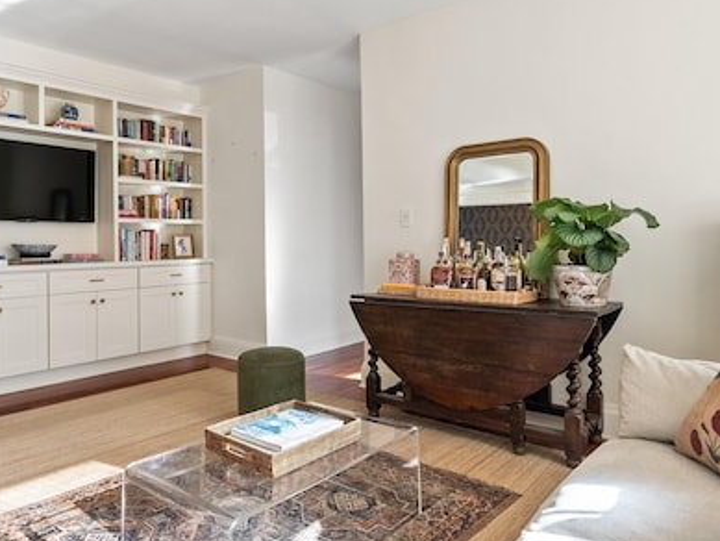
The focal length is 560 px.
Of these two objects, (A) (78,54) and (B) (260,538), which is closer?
(B) (260,538)

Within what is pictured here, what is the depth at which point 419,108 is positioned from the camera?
3.52 meters

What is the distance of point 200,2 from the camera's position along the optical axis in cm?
316

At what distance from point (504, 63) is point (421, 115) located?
57cm

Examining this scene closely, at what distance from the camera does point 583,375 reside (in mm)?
3085

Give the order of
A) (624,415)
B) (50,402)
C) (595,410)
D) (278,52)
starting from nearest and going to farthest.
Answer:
(624,415)
(595,410)
(50,402)
(278,52)

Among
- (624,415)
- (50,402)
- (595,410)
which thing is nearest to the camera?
(624,415)

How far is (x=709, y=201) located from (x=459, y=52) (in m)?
1.53

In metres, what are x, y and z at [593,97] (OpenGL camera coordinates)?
(1.18, 0.89, -2.95)

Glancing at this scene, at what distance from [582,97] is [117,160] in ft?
10.7

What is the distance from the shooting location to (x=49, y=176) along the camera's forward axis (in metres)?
3.89

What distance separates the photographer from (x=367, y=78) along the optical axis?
3.74 meters

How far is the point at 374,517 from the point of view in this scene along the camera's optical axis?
2079 mm

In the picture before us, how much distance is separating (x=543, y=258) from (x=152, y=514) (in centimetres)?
206

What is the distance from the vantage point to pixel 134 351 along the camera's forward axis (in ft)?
13.9

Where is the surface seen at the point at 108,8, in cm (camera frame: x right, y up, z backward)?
(-151, 157, -314)

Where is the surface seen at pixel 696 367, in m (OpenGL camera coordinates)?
(0.92, -0.26, -1.68)

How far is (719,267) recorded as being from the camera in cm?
271

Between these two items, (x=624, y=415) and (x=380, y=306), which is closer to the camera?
(x=624, y=415)

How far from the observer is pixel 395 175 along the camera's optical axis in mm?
3651

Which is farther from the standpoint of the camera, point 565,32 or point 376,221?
point 376,221

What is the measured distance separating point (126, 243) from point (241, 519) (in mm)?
3424

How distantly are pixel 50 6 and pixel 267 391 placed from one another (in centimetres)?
258
